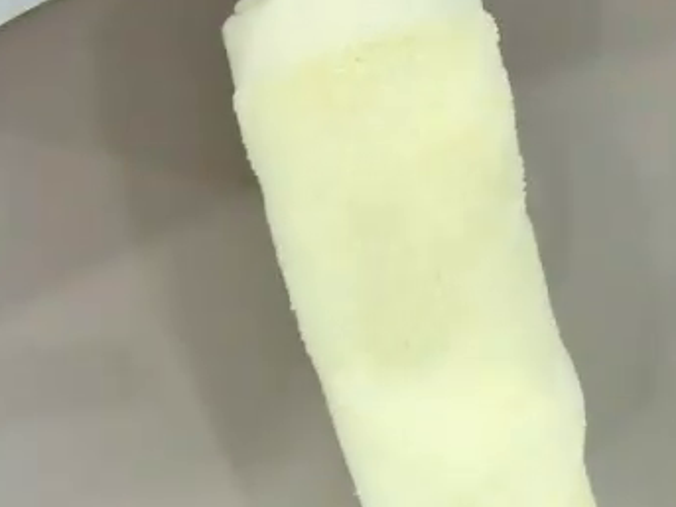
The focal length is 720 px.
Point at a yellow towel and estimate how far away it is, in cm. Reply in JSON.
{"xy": [410, 314], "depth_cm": 19.1}
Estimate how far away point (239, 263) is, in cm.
23.7
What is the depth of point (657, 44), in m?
0.257
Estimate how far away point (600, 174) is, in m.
0.262
